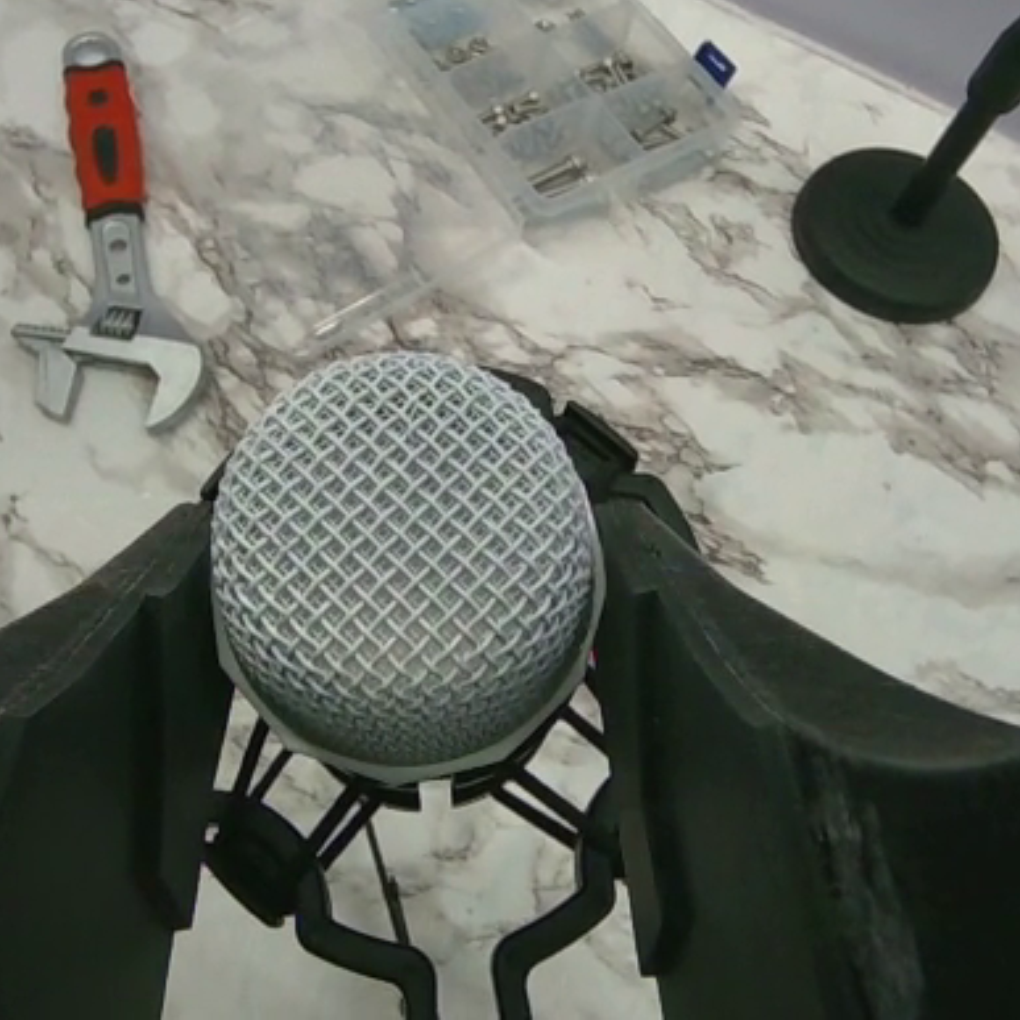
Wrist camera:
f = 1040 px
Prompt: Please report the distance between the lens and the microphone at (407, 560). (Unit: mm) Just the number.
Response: 117

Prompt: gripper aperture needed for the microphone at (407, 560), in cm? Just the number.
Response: 4.6

